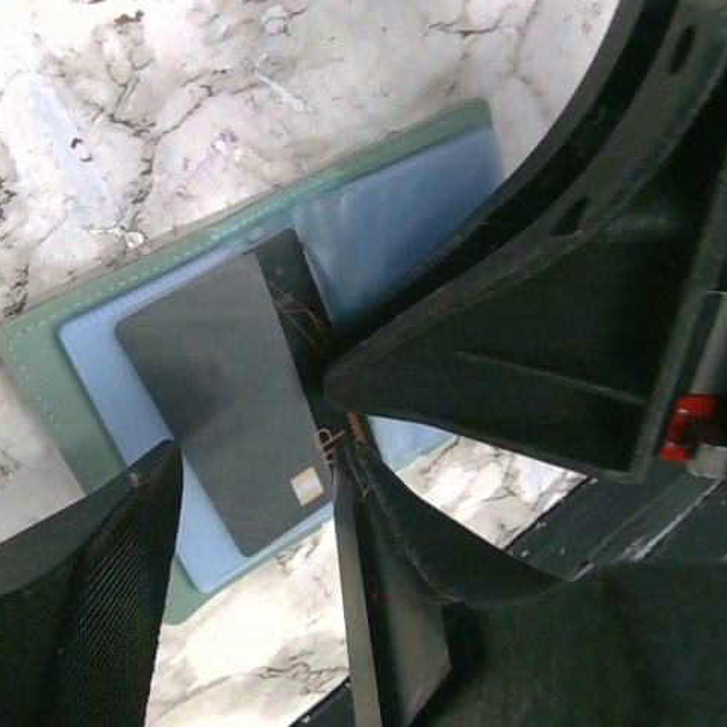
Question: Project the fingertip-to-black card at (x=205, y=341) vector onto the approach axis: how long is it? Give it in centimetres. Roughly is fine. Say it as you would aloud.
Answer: four centimetres

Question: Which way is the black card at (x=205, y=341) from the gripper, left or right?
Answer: left

